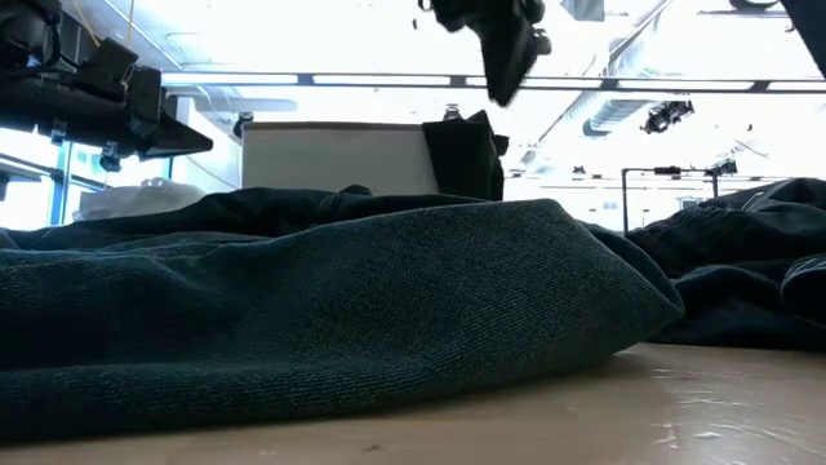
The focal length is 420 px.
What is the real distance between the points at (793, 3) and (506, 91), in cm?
27.6
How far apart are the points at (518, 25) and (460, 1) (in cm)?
5.7
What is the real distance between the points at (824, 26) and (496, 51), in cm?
29.6
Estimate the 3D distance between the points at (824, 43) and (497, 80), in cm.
30.0
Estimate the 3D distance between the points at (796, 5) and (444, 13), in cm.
33.5
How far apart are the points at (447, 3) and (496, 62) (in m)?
0.087
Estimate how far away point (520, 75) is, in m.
0.440
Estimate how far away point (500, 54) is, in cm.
40.7
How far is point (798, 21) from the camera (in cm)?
40.4
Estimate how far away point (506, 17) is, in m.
0.381
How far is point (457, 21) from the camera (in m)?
0.467
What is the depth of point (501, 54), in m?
0.406
